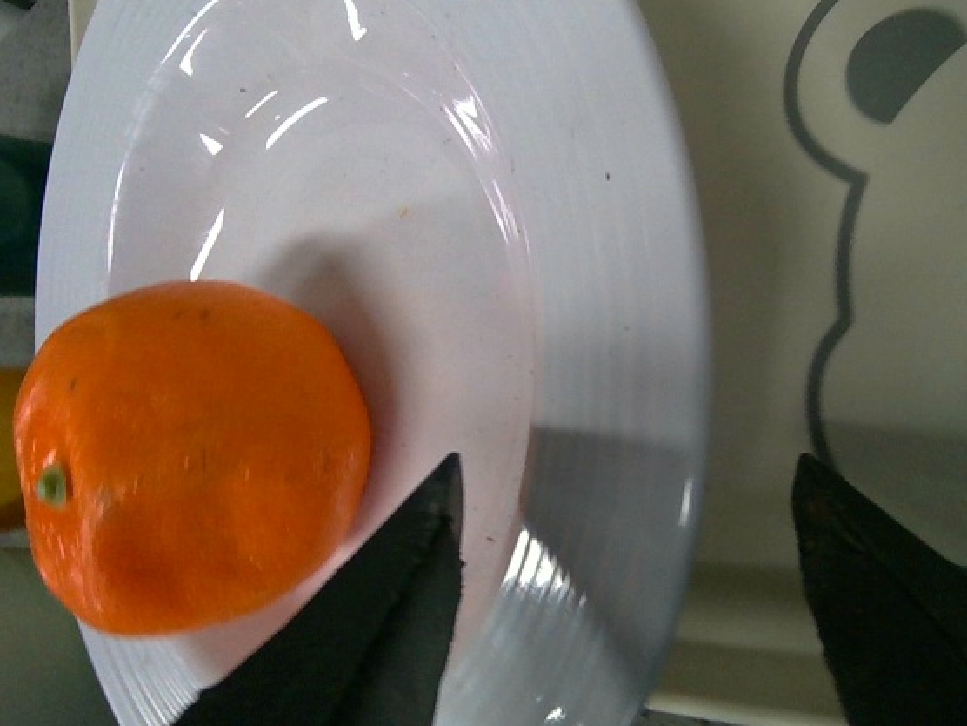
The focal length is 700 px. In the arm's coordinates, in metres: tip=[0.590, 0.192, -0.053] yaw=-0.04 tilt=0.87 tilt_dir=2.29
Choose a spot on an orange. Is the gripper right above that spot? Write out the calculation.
Orange: at (195, 425)
Spot straight below the gripper: (611, 472)
Error right in the image ≈ -0.069 m
Error up in the image ≈ 0.003 m
Image right, in the arm's axes = (cos(yaw), sin(yaw)) = (cos(-0.04), sin(-0.04)) = (0.999, -0.040)
Image up, in the arm's axes = (-sin(yaw), cos(yaw)) = (0.040, 0.999)
Move = error right × image right + error up × image up = -0.069 × (0.999, -0.040) + 0.003 × (0.040, 0.999) = (-0.069, 0.006) m
New position = tip + move = (0.590, 0.192) + (-0.069, 0.006) = (0.521, 0.198) m
Length of the move = √((-0.069)² + 0.006²) = 0.069 m
Lined up (within 0.02 m)? 0.069 ≥ 0.02, so no
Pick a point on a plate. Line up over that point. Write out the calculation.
Plate: at (385, 108)
Spot straight below the gripper: (611, 472)
Error right in the image ≈ -0.066 m
Error up in the image ≈ 0.069 m
Image right, in the arm's axes = (cos(yaw), sin(yaw)) = (cos(-0.04), sin(-0.04)) = (0.999, -0.040)
Image up, in the arm's axes = (-sin(yaw), cos(yaw)) = (0.040, 0.999)
Move = error right × image right + error up × image up = -0.066 × (0.999, -0.040) + 0.069 × (0.040, 0.999) = (-0.063, 0.072) m
New position = tip + move = (0.590, 0.192) + (-0.063, 0.072) = (0.527, 0.264) m
Length of the move = √((-0.063)² + 0.072²) = 0.096 m
Lined up before moving (within 0.02 m)? 0.096 ≥ 0.02, so no
